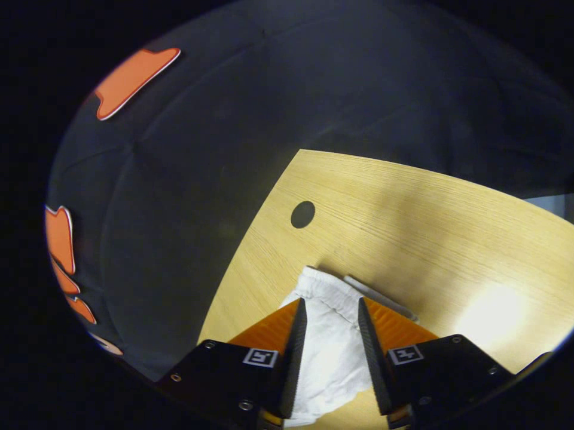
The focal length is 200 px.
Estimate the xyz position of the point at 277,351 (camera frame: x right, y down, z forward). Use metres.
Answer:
(-0.009, 0.072, 0.069)

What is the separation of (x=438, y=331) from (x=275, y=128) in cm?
45.8

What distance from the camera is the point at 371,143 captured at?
0.473 meters

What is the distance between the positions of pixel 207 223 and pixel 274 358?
1.083ft

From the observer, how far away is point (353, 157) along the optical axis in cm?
33.8

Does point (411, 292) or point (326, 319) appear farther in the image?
point (326, 319)

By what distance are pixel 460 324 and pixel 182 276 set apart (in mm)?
482

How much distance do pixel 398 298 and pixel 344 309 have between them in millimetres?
70

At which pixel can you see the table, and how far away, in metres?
(421, 227), 0.200 metres

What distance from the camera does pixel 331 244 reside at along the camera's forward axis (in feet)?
0.935

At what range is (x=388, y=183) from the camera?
26.2cm

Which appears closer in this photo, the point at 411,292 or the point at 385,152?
the point at 411,292

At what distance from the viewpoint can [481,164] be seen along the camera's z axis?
1.092 feet

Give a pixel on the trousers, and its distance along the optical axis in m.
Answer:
(327,298), 0.225 m

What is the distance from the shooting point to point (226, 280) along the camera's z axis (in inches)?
17.21

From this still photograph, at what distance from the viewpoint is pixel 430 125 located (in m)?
0.373

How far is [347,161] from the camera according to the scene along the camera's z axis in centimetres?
34.4

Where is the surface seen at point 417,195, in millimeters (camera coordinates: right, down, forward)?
(180, -33, 221)

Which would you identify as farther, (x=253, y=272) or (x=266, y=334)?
(x=253, y=272)
